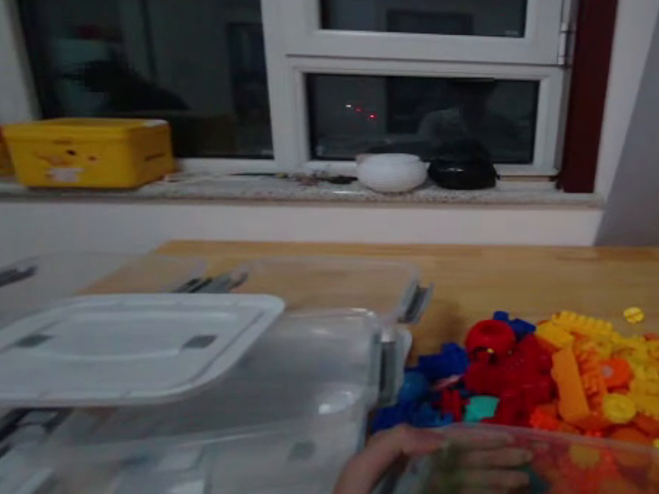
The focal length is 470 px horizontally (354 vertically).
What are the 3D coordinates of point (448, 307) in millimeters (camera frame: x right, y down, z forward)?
(181, 126, 752)

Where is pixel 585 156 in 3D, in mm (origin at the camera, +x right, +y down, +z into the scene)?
(476, -215, 792)

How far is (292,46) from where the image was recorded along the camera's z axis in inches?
36.42

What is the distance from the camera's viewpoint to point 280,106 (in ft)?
3.326

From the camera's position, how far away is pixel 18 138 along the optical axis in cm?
99.1

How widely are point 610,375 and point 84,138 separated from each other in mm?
972

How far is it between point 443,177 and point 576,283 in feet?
1.184

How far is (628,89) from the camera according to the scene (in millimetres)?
682

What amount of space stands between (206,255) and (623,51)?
871mm

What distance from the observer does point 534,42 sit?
0.793m

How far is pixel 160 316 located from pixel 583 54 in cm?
79.5

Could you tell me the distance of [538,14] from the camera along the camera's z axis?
75.8 cm

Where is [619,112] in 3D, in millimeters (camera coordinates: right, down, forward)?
(512, -313, 712)

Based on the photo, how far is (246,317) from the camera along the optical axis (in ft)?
1.743

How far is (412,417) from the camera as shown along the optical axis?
19.77 inches

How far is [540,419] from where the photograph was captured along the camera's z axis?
18.88 inches
